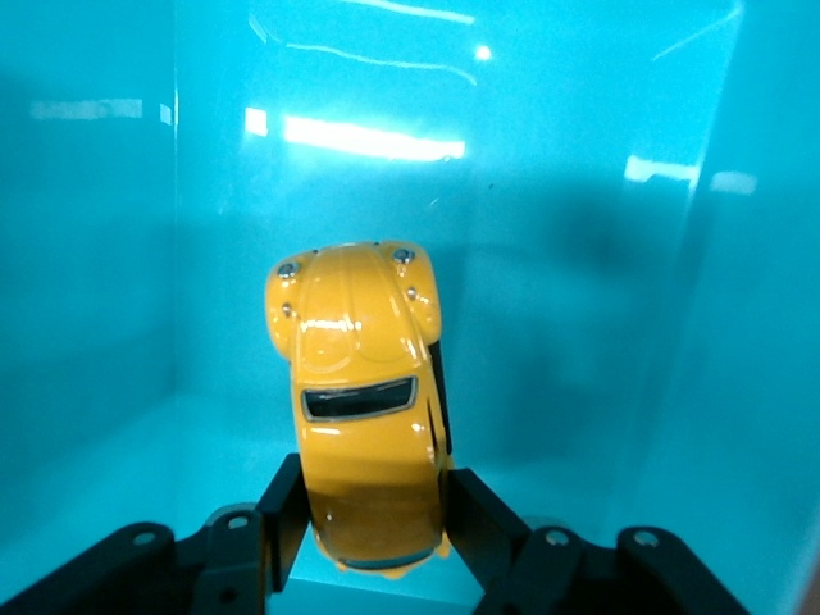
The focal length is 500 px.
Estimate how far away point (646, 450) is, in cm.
23.2
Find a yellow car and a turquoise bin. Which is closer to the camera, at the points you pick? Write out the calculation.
Yellow car: pixel (354, 314), depth ≈ 12.8 cm
Turquoise bin: pixel (598, 167), depth ≈ 20.5 cm
Depths: 12.8 < 20.5
Answer: yellow car
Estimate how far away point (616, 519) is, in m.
0.246
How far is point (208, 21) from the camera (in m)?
0.200
